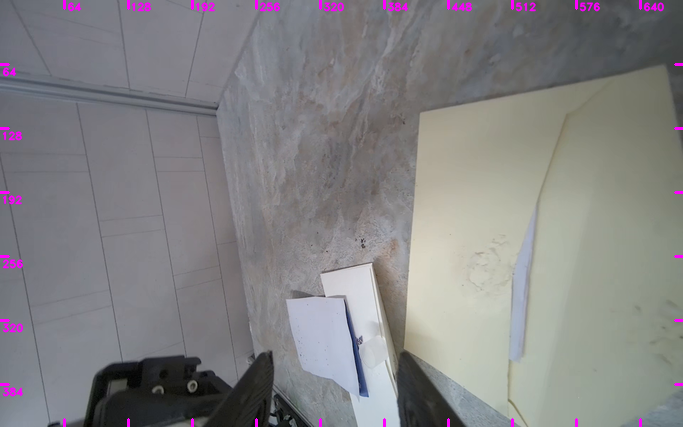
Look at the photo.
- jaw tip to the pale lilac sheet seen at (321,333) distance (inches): 12
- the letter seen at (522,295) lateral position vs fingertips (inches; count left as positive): -5
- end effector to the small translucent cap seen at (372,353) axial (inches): 5
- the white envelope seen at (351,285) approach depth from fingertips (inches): 7
